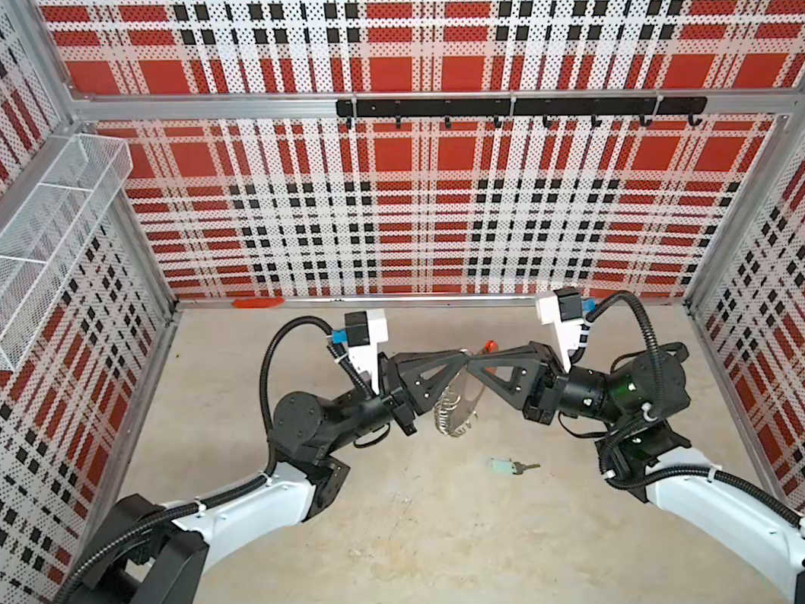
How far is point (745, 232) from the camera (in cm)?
109.3
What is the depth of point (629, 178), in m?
1.064
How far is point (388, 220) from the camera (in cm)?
114.5
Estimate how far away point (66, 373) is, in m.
0.931
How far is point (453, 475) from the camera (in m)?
0.971
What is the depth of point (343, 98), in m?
0.908
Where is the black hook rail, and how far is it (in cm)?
(695, 109), 90.9 cm
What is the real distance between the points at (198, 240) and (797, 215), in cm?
113.3
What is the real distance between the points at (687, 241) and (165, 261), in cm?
111.3
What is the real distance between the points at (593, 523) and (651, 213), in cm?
62.5
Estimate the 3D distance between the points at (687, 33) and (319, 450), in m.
0.833
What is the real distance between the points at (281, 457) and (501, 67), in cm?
70.1
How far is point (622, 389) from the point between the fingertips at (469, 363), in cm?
17.1
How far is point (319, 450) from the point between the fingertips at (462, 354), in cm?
20.0
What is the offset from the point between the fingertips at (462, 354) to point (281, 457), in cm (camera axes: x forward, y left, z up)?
-1.9, 21.0, -11.8
